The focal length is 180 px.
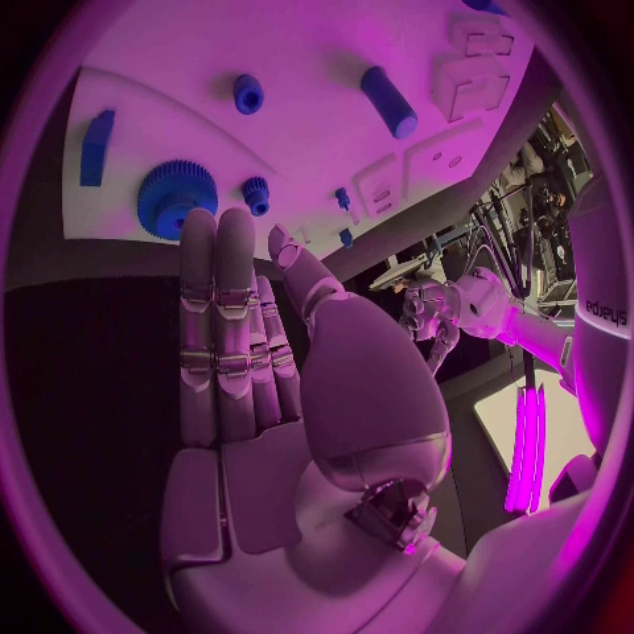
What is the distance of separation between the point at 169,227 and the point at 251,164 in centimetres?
6.9

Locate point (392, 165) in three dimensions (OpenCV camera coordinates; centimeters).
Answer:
(8.7, -13.2, 15.6)

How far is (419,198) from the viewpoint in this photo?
25.6 cm

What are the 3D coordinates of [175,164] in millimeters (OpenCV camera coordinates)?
(-85, -75, 74)

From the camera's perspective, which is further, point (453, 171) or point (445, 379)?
point (445, 379)

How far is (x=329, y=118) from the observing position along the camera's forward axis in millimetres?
91

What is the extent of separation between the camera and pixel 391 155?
0.146 meters

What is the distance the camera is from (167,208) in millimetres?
81

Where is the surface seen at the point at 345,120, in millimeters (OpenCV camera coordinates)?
(24, -114, 97)

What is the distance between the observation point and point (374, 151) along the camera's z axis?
138 mm

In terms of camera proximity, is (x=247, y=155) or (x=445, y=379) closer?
(x=247, y=155)

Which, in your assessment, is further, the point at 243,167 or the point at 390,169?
the point at 390,169

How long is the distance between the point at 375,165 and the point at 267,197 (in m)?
0.120

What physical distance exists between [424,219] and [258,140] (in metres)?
0.451

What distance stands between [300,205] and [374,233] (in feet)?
0.758

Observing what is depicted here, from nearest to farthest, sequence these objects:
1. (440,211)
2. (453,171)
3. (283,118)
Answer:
(283,118)
(453,171)
(440,211)

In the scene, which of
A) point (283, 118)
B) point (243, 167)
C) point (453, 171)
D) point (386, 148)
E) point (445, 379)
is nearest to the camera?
point (283, 118)

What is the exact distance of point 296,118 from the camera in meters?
0.085

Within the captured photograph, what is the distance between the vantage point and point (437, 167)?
0.173 m

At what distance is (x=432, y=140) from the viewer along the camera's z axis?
0.424 feet

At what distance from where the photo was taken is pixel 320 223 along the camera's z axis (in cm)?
23.4

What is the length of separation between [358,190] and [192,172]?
0.175 m

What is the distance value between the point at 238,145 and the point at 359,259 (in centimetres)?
46.2
